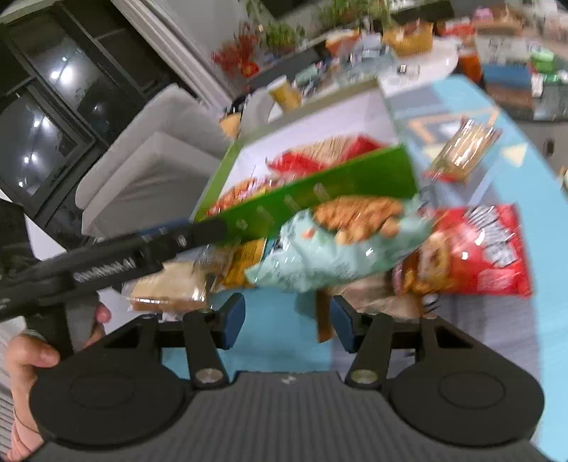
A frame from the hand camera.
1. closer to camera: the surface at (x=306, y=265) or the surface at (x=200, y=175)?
The surface at (x=306, y=265).
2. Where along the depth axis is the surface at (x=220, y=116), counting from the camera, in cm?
201 cm.
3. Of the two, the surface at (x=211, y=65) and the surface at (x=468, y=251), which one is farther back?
The surface at (x=211, y=65).
